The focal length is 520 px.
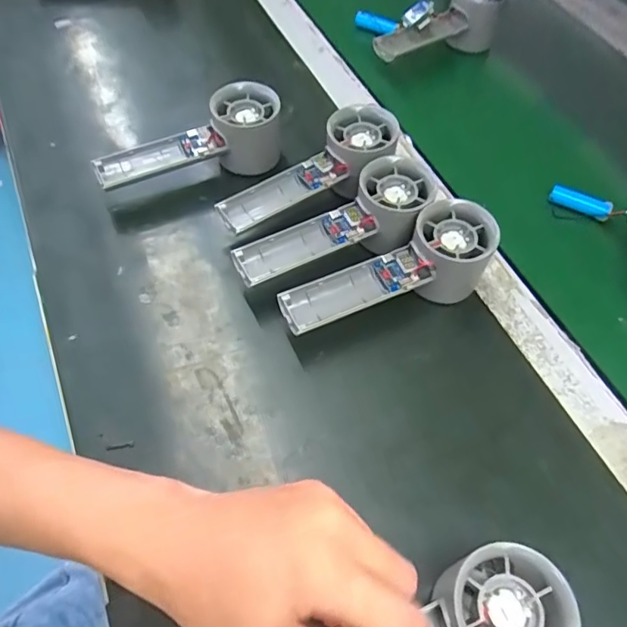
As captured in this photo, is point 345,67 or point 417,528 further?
point 345,67

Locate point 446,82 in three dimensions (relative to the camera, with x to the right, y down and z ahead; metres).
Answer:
(0.153, -0.266, 0.602)

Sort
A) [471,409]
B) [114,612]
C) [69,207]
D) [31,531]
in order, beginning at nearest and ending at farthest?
[31,531] → [114,612] → [471,409] → [69,207]

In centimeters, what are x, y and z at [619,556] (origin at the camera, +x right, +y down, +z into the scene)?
(18.1, 14.3, 30.9)

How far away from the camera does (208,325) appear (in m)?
0.381

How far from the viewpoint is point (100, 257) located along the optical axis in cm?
40.9

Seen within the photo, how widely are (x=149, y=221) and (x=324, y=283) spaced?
165 millimetres

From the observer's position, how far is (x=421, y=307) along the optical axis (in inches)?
15.66

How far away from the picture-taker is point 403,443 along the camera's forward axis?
338 mm

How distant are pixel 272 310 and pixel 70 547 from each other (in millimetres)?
202

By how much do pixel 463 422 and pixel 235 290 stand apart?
0.627ft

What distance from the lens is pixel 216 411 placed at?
34.5 centimetres

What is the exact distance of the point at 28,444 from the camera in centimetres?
28.4

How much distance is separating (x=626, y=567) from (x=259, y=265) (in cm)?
29.9

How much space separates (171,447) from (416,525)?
0.158 m

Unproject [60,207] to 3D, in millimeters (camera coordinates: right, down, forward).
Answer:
(-211, -89, 437)

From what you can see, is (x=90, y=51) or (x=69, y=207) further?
(x=90, y=51)

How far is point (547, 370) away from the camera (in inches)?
14.59

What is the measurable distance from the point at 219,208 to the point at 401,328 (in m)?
0.165

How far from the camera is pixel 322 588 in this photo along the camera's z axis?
204 mm

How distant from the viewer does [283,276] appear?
1.247 feet

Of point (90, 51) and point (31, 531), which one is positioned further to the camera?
point (90, 51)

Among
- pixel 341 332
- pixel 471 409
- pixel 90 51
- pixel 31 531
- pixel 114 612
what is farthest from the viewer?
pixel 90 51
